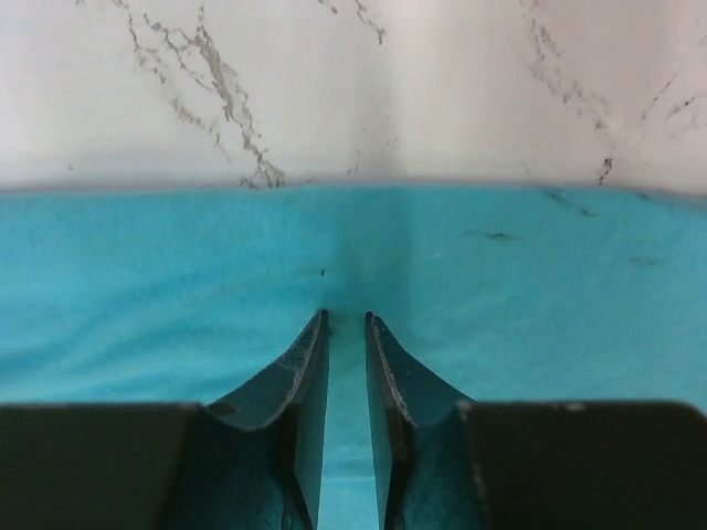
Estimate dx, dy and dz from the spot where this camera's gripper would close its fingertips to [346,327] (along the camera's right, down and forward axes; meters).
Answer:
(0.000, 0.001, 0.003)

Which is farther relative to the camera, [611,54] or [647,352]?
[647,352]

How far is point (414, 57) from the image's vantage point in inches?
5.25

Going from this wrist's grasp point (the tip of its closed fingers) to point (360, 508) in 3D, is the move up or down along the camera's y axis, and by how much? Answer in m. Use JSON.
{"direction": "down", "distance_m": 0.076}

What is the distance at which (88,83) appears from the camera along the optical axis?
13.3 cm

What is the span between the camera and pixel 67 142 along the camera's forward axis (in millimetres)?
138

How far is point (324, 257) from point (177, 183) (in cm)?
5.4

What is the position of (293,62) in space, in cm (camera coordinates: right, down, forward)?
(-1.8, -6.3, 13.3)

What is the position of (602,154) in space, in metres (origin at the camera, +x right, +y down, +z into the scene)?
(0.083, -0.037, 0.141)

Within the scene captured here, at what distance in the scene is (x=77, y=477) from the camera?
3.1cm

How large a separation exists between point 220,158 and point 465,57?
84 mm

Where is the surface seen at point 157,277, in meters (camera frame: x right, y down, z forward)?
(-0.065, 0.004, 0.143)

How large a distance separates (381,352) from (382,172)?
0.062 metres

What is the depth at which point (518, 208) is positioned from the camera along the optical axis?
0.143 meters

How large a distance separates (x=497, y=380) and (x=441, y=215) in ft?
0.212

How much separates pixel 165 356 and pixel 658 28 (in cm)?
19.3

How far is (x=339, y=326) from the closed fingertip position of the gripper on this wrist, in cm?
0.3

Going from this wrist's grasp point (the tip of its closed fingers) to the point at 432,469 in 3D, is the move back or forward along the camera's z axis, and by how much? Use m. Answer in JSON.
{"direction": "back", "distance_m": 0.105}

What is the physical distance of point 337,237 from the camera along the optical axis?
0.472 feet

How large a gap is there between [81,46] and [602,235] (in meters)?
0.178

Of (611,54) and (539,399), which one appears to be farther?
(539,399)

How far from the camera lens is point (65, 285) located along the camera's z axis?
0.470 ft

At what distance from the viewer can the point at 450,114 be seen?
0.452 feet

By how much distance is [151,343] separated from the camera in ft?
0.489
